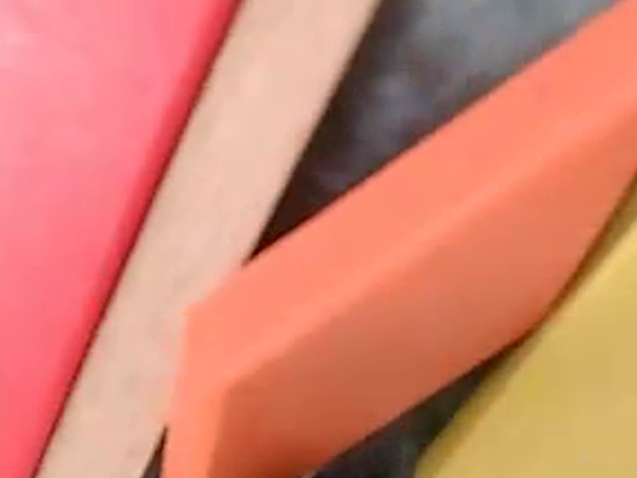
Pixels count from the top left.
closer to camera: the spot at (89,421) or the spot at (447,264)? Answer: spot at (447,264)
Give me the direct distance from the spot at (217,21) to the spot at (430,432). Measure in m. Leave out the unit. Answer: 0.05
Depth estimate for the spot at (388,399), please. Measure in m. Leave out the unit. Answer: 0.09
